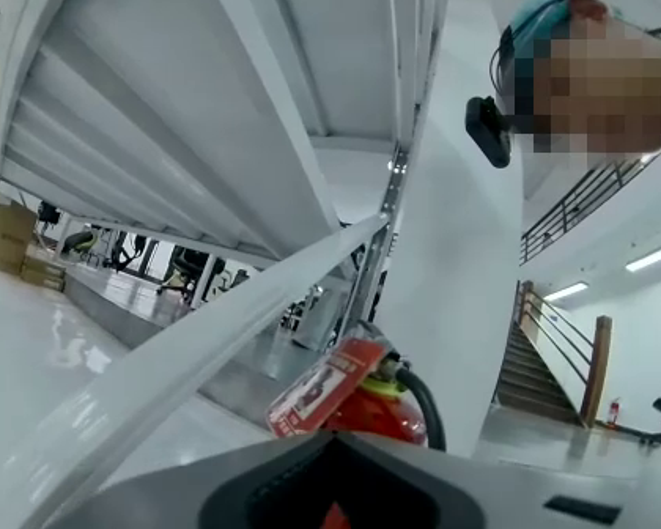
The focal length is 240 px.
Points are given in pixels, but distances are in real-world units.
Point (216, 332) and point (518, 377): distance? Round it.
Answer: 350 cm
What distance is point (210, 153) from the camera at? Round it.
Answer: 27 cm
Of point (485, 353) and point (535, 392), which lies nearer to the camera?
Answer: point (485, 353)
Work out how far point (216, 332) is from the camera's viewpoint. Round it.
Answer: 10 cm
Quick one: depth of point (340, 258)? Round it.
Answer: 23 cm
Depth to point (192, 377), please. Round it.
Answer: 8 cm
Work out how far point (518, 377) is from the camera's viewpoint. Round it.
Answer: 226 cm
